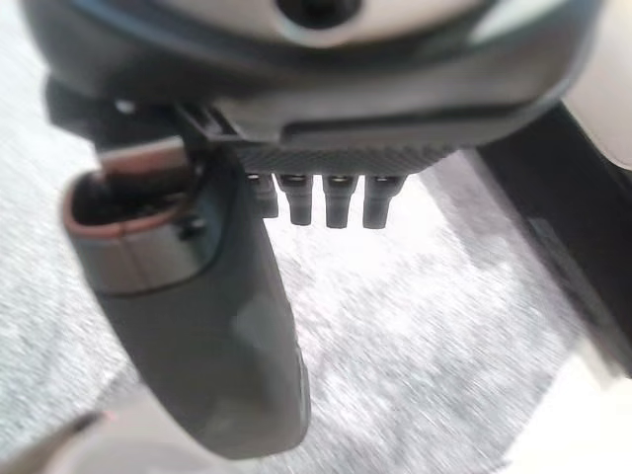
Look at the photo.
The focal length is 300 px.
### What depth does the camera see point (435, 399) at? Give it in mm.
474 mm

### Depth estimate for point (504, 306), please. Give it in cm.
54.8 cm

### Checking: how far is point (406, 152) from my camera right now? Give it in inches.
3.0 in

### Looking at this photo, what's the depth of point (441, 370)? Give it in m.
0.489 m

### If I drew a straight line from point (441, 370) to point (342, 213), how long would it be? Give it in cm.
42.9 cm

